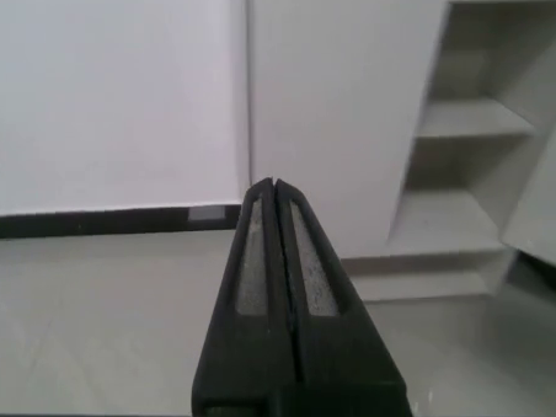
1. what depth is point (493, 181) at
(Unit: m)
0.767
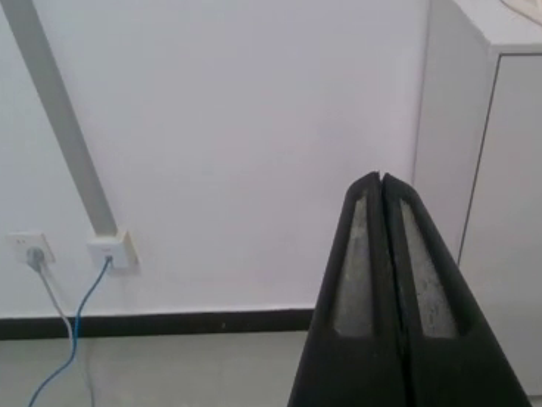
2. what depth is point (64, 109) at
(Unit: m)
0.755
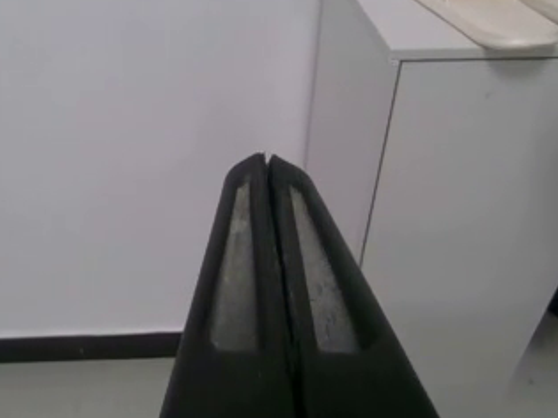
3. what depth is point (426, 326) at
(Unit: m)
0.694
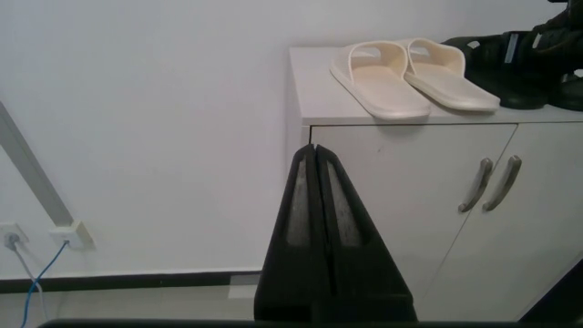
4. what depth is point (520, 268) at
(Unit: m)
0.508
